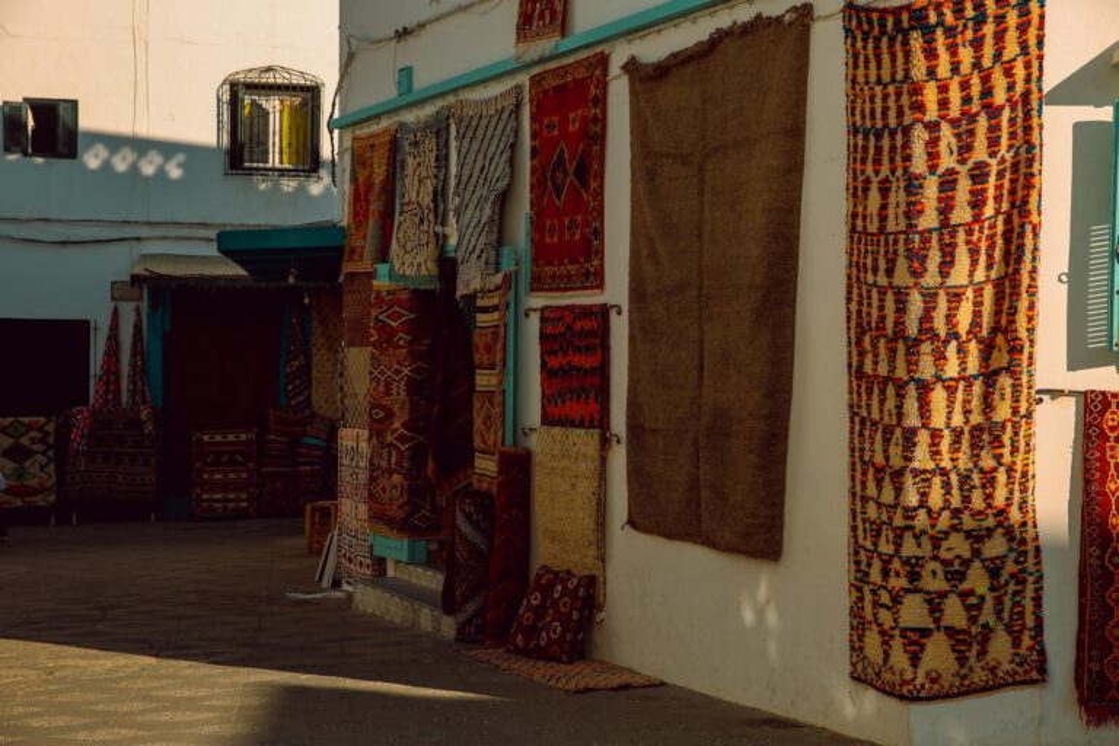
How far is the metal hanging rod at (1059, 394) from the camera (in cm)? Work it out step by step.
Endpoints: (1035, 399), (1085, 391)
True span ≈ 18.9 cm
Apparent span = √((1085 - 1035)² + (399 - 391)²) = 51 px
Focal length ≈ 1820 px
Distance from the camera = focal length · true span / apparent span = 1820 · 18.9 / 51 = 674.5 cm
